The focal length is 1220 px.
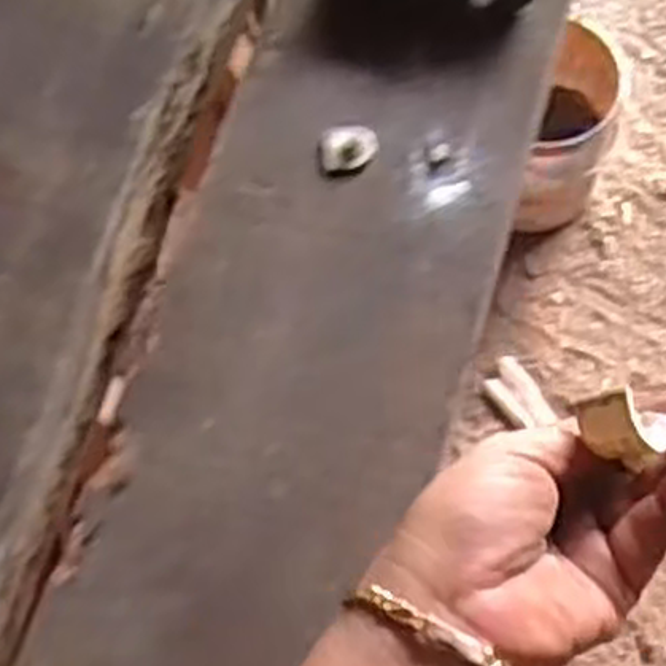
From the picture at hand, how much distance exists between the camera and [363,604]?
0.355 metres

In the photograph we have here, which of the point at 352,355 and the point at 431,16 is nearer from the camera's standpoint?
the point at 352,355

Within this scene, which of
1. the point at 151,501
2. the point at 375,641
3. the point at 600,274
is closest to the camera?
the point at 375,641

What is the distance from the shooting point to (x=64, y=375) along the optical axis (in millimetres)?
537

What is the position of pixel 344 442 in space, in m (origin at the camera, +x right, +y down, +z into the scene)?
(0.005, 0.045, 0.505)

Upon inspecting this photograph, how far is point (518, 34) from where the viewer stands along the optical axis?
0.583 m

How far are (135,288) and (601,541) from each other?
28.6 centimetres

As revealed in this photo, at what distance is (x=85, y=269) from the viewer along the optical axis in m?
0.545

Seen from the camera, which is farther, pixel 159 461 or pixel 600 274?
pixel 600 274

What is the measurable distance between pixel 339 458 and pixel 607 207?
102.3 centimetres

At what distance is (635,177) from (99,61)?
0.992 meters

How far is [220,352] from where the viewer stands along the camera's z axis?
1.739ft

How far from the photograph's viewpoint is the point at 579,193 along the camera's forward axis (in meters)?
1.403

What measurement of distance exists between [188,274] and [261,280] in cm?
3.2

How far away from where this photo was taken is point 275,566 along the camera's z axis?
0.486m

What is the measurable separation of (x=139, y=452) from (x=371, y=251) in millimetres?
134

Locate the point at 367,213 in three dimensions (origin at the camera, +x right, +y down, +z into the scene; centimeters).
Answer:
(1.6, -5.3, 55.3)

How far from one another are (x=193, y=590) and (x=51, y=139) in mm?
225

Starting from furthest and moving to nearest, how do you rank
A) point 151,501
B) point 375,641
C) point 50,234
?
point 50,234
point 151,501
point 375,641

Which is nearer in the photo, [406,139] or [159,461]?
[159,461]

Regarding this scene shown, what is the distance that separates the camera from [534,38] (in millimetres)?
580

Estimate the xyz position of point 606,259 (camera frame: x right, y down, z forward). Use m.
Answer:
(0.320, -0.085, 1.424)

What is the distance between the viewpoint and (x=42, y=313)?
1.751 ft
